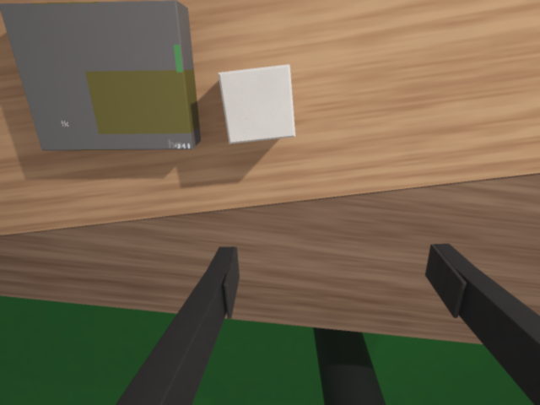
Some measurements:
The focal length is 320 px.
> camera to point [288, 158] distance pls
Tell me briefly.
The distance from the camera to point [288, 158] is 0.259 m.
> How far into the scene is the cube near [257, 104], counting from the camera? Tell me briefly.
Along the camera's viewing axis, the cube near [257, 104] is 0.201 m out.
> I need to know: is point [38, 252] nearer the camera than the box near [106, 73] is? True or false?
False
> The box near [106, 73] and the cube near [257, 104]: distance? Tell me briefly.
A string stretched from the box near [106, 73] to the cube near [257, 104] would measure 0.101 m.
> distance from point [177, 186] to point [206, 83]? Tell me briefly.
Taking depth into account, point [177, 186] and point [206, 83] are 0.087 m apart.
